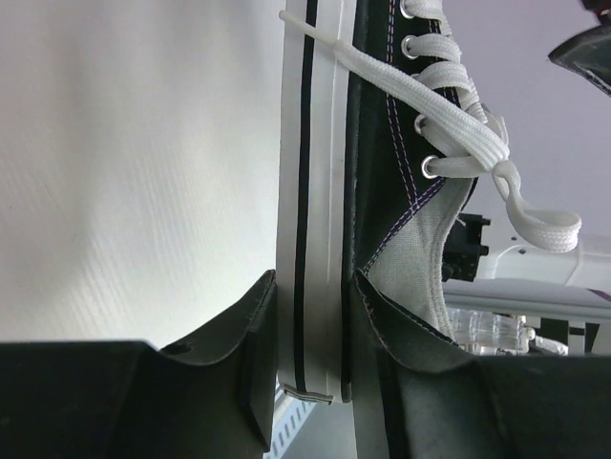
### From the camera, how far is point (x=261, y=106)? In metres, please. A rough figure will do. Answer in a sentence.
Measured from the camera, point (x=261, y=106) is 0.33m away.

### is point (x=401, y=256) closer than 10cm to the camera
No.

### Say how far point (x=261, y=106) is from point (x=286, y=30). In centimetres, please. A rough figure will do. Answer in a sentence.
The real-world distance between point (x=261, y=106) and point (x=286, y=30) is approximately 21cm.

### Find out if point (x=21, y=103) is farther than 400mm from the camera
No.

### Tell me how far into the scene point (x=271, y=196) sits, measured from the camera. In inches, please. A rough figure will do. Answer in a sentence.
Along the camera's viewing axis, point (x=271, y=196) is 14in out.

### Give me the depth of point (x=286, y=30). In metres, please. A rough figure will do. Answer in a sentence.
From the viewpoint of this photo, point (x=286, y=30) is 0.13m away.

